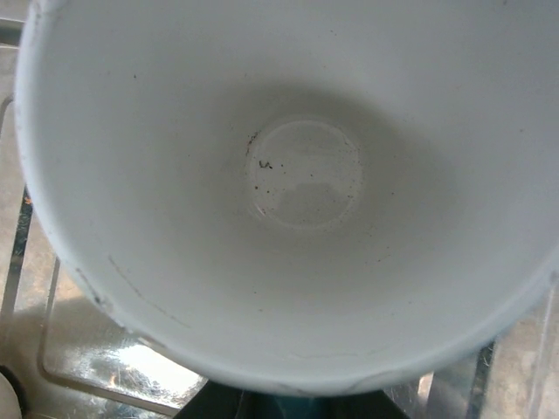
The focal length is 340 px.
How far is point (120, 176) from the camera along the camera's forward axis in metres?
0.067

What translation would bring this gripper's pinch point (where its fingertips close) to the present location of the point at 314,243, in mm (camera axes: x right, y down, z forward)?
(10, -22, 35)

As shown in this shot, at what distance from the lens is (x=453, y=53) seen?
0.263 ft

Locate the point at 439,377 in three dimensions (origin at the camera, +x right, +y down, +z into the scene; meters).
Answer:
(0.066, 0.070, 0.142)

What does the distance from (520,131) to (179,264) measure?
0.074 meters

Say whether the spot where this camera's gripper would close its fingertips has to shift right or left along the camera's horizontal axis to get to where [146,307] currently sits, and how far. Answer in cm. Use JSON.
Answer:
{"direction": "left", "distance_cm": 2.2}

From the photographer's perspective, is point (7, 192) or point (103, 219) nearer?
point (103, 219)

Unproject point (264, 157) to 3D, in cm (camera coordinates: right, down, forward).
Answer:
(-0.8, -2.2, 14.6)

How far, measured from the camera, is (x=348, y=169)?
14.3 cm

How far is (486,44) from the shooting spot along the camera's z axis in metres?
0.072

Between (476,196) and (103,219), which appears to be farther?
(476,196)

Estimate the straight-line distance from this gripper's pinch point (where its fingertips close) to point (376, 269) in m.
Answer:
0.031

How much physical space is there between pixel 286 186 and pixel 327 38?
6.1 cm

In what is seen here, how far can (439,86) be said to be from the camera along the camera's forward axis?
89mm

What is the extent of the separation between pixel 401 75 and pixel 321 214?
0.210ft

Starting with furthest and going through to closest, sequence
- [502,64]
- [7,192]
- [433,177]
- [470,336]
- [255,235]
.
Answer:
[7,192] > [255,235] > [433,177] > [502,64] > [470,336]

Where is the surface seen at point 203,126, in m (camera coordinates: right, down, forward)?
(-0.024, -0.026, 0.104)

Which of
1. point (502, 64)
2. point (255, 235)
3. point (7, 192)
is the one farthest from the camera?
point (7, 192)

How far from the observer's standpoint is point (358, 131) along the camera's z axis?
0.133 meters

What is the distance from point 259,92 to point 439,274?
0.085 metres

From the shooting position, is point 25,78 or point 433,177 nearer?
point 25,78

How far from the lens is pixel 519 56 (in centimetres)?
6.7

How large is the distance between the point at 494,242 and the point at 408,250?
25 millimetres

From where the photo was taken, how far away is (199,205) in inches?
3.89

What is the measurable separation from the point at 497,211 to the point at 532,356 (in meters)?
0.109

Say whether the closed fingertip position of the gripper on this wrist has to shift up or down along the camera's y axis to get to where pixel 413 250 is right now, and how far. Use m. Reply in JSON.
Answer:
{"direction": "up", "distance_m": 0.025}

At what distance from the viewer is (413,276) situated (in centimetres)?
7.4
